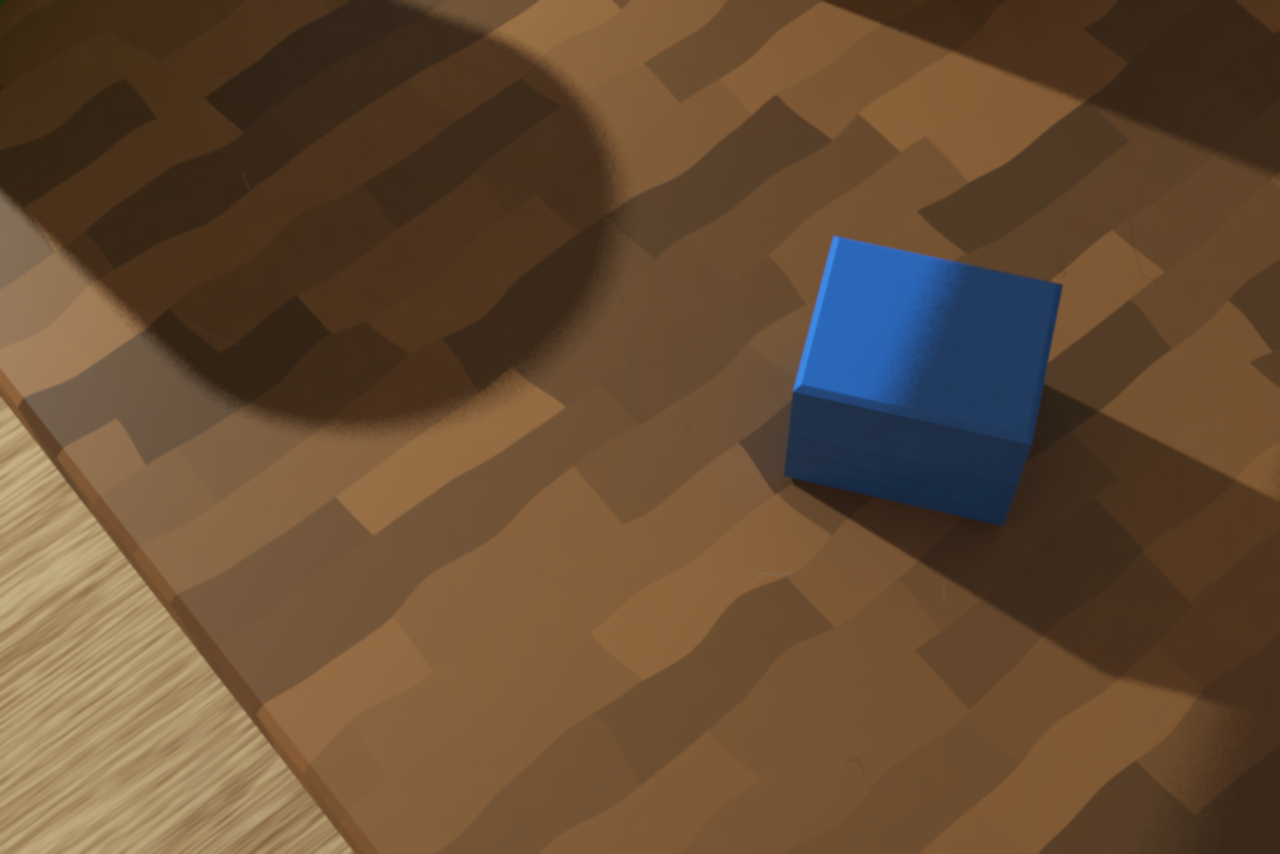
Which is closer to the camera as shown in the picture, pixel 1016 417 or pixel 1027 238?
pixel 1016 417

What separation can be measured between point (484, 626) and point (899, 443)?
0.086 meters

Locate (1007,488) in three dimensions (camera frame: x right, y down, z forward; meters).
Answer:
(0.068, 0.011, 0.372)

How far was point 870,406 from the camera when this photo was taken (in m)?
0.359

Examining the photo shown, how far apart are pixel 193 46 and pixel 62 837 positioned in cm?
65.2

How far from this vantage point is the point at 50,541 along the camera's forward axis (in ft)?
3.517

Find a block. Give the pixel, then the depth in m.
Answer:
[921, 380], 0.360 m

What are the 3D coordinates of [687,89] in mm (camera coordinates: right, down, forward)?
(10, -74, 437)

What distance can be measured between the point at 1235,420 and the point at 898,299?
0.261 feet

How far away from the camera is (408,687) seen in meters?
0.374

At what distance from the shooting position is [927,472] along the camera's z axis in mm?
375

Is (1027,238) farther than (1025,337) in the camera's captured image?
Yes

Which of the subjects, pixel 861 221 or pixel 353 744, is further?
pixel 861 221

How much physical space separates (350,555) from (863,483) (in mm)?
100

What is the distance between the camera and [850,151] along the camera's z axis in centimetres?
42.8

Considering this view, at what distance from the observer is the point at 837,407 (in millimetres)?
362

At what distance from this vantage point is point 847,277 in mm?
370

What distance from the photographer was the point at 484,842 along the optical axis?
360 mm
